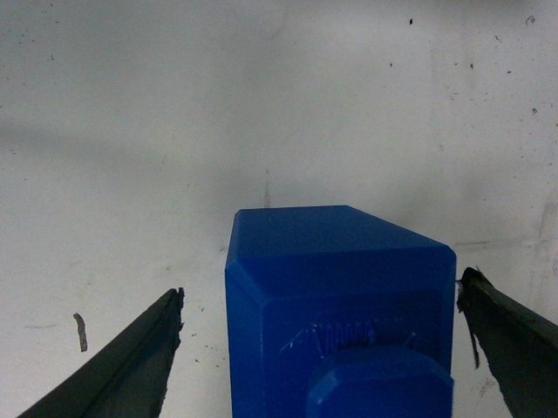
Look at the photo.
quick q: pixel (445, 301) farther from cam than pixel (225, 43)? no
quick q: pixel (521, 58) farther from cam than pixel (336, 282)? yes
Please report the distance between the lens and pixel (211, 77). Reply in plain English. It's roughly 12.3 cm from the lens.
